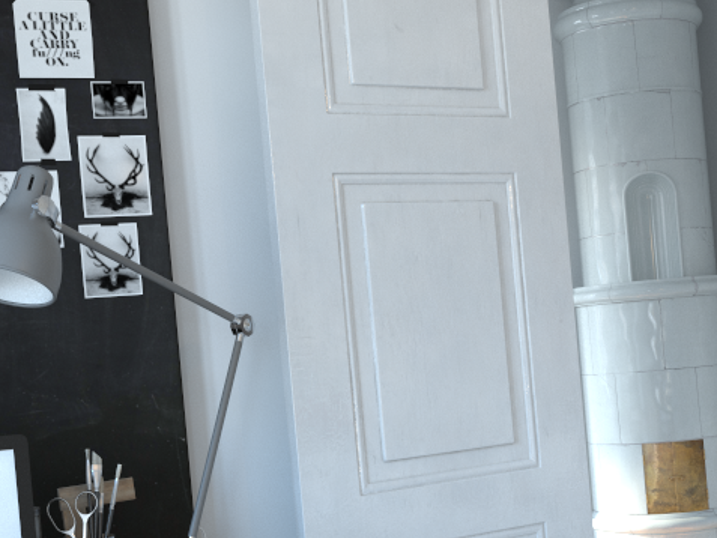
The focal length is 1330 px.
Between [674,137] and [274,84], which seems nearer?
[274,84]

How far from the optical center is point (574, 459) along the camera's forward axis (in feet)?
8.96

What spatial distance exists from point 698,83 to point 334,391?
13.2 ft

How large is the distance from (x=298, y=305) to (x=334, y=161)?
28cm

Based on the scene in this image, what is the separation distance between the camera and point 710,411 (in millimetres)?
5746

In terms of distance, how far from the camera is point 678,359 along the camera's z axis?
5724 mm

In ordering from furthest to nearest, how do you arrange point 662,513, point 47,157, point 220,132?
point 662,513 → point 220,132 → point 47,157

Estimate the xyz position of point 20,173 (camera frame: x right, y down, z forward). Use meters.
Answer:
(-0.50, -0.14, 2.04)

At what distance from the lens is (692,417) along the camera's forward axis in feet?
18.8

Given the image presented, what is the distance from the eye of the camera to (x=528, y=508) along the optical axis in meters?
2.66

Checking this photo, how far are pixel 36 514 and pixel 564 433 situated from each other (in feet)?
3.53

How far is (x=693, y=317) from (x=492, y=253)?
10.9 feet

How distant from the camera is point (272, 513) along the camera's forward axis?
259cm

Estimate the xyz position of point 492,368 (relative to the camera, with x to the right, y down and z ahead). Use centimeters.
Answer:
(27, 20, 265)

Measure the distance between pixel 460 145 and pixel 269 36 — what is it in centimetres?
44

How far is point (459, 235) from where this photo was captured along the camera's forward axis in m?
2.64

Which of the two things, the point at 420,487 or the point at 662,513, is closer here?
the point at 420,487

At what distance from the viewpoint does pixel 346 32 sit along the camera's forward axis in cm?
257

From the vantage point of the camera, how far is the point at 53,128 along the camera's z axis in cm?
246

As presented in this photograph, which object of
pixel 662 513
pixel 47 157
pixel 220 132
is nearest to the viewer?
pixel 47 157

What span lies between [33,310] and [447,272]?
2.55 feet

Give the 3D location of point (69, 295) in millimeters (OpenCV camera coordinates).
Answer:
(-513, 49, 2442)

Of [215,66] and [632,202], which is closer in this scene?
[215,66]
